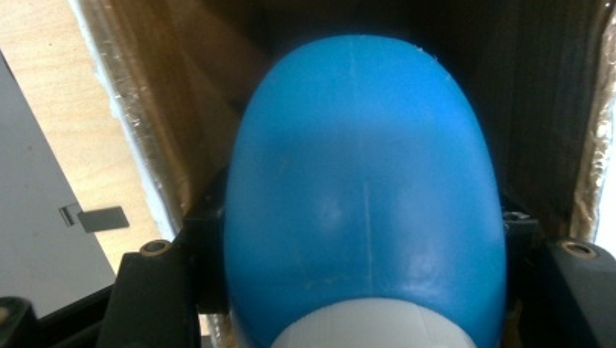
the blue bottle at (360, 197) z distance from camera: 7 centimeters
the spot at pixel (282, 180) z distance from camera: 7 centimeters
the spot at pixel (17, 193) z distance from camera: 108 centimeters
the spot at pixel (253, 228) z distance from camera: 7 centimeters
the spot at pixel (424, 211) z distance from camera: 7 centimeters
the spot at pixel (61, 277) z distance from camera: 120 centimeters
